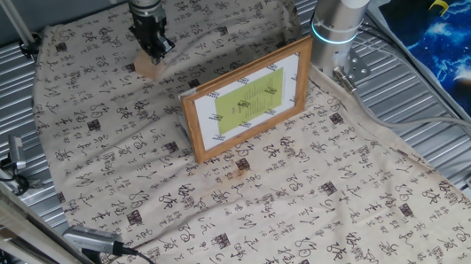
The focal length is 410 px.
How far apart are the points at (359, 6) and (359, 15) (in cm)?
3.7
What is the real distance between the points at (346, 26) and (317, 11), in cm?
8.6
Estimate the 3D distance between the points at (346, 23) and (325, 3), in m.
0.07
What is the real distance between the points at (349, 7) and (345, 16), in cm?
2.9
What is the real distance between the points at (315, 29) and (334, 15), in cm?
9.2
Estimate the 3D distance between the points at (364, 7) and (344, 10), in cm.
5.2
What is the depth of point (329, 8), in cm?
100.1
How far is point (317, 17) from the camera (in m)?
1.06
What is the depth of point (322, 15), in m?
1.03
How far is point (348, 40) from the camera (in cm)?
108.4
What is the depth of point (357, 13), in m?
1.00
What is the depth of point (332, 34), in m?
1.06
